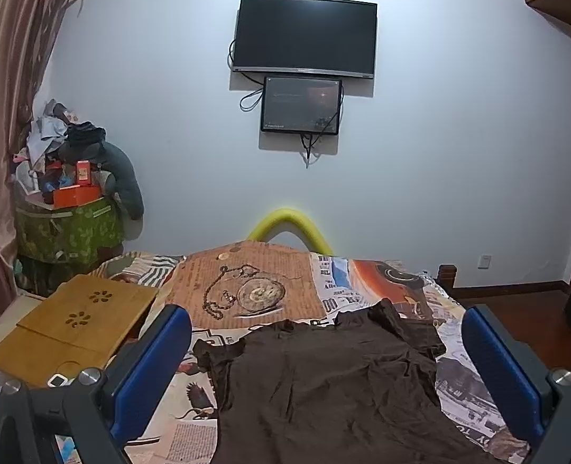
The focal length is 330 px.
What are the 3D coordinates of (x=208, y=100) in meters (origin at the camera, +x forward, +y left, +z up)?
(1.619, 0.433, 0.697)

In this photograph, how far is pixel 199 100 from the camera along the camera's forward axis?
5.313 feet

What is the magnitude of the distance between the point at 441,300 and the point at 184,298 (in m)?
0.722

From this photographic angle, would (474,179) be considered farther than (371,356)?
Yes

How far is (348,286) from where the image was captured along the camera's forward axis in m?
0.925

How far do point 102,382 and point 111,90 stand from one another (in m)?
2.035

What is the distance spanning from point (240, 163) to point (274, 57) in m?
0.584

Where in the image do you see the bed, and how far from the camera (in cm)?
(251, 293), 86.0 cm

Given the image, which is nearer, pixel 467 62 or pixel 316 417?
pixel 316 417

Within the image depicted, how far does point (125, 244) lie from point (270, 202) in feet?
3.187

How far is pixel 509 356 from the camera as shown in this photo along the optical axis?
7.6 centimetres

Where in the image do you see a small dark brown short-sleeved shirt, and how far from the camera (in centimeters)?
(331, 425), 36.7 centimeters

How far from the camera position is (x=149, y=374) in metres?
0.089

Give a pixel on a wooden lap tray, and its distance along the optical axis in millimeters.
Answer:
[72, 330], 673 millimeters

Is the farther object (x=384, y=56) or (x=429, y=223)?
(x=429, y=223)

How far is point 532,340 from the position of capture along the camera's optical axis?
4.468 feet

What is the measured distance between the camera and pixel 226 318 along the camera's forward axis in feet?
2.509

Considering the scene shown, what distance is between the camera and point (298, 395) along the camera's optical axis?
431mm

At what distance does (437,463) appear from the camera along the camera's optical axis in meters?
0.276

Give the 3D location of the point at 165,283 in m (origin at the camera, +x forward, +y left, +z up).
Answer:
(0.951, 0.373, -0.160)
